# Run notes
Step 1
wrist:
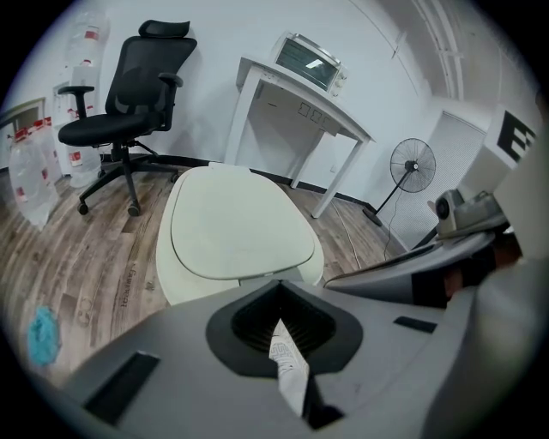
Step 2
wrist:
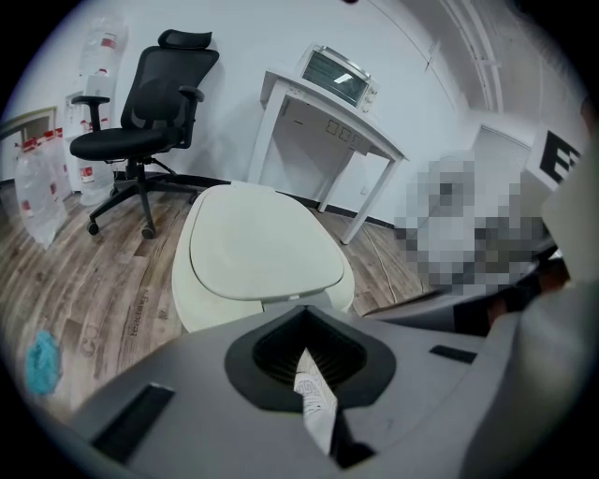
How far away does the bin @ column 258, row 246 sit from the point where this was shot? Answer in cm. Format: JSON {"estimate_cm": 14.9}
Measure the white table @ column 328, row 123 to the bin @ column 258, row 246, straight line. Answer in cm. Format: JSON {"estimate_cm": 87.2}
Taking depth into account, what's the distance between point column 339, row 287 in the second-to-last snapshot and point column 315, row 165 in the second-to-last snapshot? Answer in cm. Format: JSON {"estimate_cm": 150.4}
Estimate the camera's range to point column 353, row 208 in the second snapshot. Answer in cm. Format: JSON {"estimate_cm": 164.2}
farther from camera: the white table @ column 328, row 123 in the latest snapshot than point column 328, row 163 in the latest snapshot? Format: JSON {"estimate": false}
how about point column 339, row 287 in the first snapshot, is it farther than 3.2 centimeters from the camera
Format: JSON {"estimate": true}
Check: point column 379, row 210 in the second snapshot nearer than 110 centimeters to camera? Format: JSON {"estimate": false}
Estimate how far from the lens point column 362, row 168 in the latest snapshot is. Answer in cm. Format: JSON {"estimate_cm": 130.0}
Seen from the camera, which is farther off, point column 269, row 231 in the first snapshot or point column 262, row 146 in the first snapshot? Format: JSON {"estimate": "point column 262, row 146 in the first snapshot"}
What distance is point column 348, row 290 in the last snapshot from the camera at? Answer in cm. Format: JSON {"estimate_cm": 15.2}
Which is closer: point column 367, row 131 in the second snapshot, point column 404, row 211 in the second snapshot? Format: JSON {"estimate": "point column 367, row 131 in the second snapshot"}
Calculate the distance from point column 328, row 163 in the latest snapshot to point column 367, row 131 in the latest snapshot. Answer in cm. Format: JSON {"estimate_cm": 65.0}
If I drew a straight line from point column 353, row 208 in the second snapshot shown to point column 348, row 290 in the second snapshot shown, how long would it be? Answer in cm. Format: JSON {"estimate_cm": 164.6}
